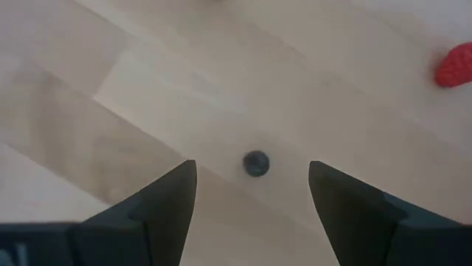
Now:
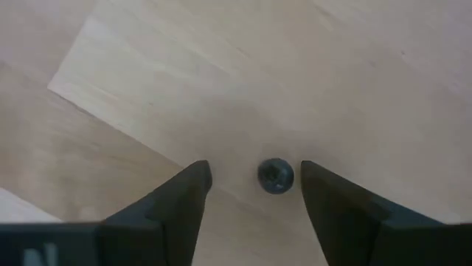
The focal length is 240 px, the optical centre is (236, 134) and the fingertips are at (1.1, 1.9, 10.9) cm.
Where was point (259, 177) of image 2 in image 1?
[243, 163]
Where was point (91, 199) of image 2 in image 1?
[118, 183]
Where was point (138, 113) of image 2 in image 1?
[159, 120]
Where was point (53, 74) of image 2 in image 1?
[96, 90]
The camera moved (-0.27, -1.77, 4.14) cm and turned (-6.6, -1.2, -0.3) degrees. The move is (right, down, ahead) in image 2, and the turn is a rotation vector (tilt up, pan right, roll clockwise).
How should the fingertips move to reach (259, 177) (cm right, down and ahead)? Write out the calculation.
In image 1: (243, 163)
Lens distortion: small
Without the rotation = (243, 163) rotated by (6.6, 1.2, 0.3) degrees = (248, 135)
Parallax in y = 135 - 177 = -42 px
Pixels from centre = 135 - 134 = 1 px
Depth = (focal length × move down - pixels from centre × move ahead) / parallax = (240 × (-1.77) - 1 × 4.14) / (-42) = (-424.8 - 4.14) / (-42) = -428.94 / (-42) = 10.2 cm
Right of the camera = (x - centre x) × depth / focal length = (259 - 236) × 10.2 / 240 = 1.0 cm
Down from the camera = (y - centre y) × depth / focal length = (177 - 134) × 10.2 / 240 = 1.8 cm
From the fingertips = (right, down, depth) - fingertips = (1.0, 1.8, 10.2) - (1.1, 1.9, 10.9) = (-0.1, -0.1, -0.7) cm
If I closed now, would that point be between the fingertips? yes
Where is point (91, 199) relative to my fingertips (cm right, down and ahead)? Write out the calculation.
In image 1: (118, 183)
Lens distortion: small
Without the rotation = (118, 183) rotated by (6.6, 1.2, 0.3) degrees = (126, 154)
Parallax in y = 154 - 199 = -45 px
Pixels from centre = 154 - 134 = 20 px
Depth = (focal length × move down - pixels from centre × move ahead) / parallax = (240 × (-1.77) - 20 × 4.14) / (-45) = (-424.8 - 82.8) / (-45) = -507.6 / (-45) = 11.3 cm
Right of the camera ≈ -7.0 cm
Down from the camera ≈ 3.1 cm
From the fingertips = (right, down, depth) - fingertips = (-7.0, 3.1, 11.3) - (1.1, 1.9, 10.9) = (-8.1, 1.2, 0.4) cm
If I closed now, would that point be between the fingertips? no
